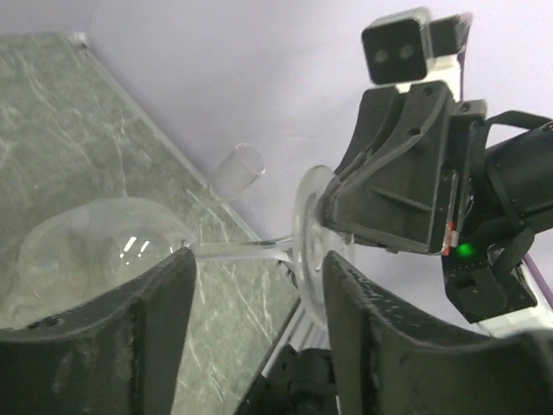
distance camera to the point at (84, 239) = 530 mm
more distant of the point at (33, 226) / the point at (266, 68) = the point at (266, 68)
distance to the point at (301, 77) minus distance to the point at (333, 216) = 468 mm
